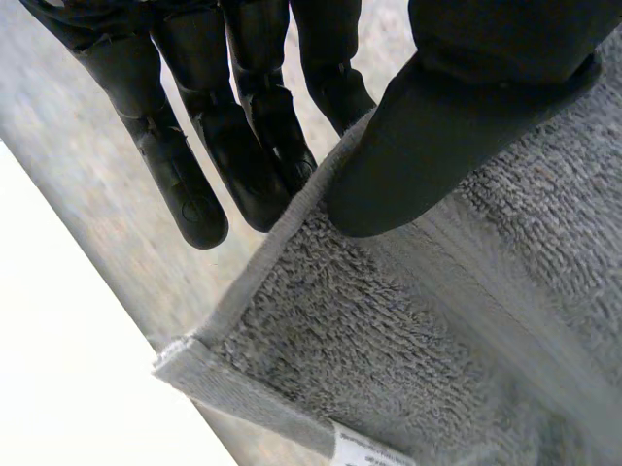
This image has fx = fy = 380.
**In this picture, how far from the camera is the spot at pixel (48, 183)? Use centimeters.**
75.3

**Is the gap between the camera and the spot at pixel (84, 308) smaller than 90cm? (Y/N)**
Y

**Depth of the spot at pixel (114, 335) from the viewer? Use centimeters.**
71.6

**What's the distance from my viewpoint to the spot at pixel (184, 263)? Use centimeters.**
70.7

